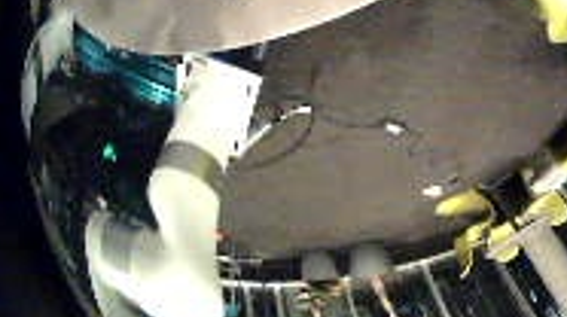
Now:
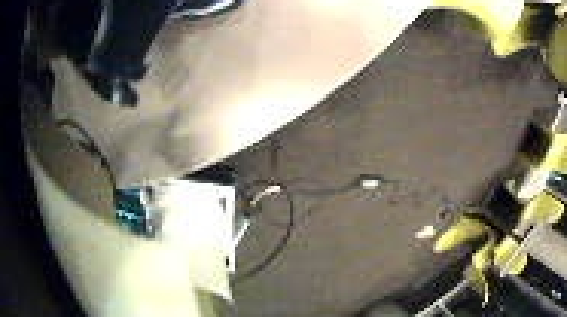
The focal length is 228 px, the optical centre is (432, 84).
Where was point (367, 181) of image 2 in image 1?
[392, 126]
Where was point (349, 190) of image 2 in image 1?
[372, 129]
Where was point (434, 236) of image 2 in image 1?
[439, 198]
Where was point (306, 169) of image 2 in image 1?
[338, 98]
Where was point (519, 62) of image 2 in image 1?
out of view
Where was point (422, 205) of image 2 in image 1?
[437, 165]
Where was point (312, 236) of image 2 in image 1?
[328, 162]
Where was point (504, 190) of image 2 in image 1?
[519, 177]
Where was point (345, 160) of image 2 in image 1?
[377, 100]
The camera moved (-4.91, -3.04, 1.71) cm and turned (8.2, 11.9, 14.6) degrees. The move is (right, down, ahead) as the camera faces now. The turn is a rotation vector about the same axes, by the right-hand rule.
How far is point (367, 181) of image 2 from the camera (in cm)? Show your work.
Match in image 1: (392, 126)
Lens distortion: too large to triangulate
Depth by eye ≈ 124.3 cm
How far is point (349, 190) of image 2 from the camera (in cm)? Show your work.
Match in image 1: (372, 129)
Lens distortion: too large to triangulate
Depth by eye ≈ 121.6 cm
